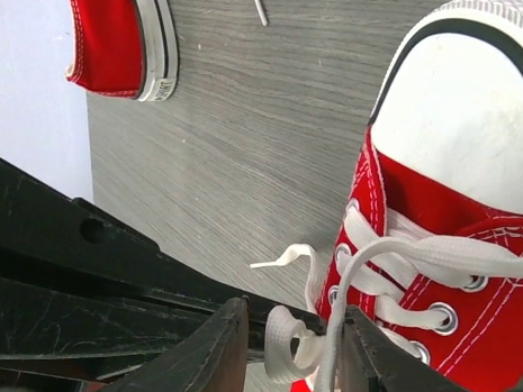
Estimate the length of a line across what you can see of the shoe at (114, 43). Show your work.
Real size ≈ 6.5 cm
Edges: (75, 43), (176, 43)
Size in pixels = 176 - 75 = 101 px
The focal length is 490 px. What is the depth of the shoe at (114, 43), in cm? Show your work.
Distance from the camera = focal length * real size / size in pixels = 490 * 6.5 / 101 = 31.5 cm
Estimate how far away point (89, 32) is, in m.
0.32
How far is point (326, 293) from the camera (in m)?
0.18
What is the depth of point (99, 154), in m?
0.56
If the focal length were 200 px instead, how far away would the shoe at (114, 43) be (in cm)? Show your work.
Distance from the camera = focal length * real size / size in pixels = 200 * 6.5 / 101 = 12.9 cm
